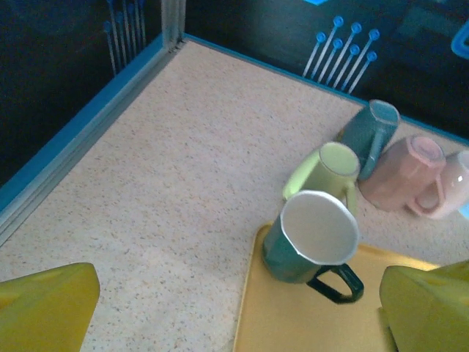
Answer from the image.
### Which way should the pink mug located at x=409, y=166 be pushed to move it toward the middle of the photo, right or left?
left

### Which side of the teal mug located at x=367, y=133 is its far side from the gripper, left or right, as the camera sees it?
right

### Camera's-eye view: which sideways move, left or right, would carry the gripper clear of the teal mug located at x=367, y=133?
left

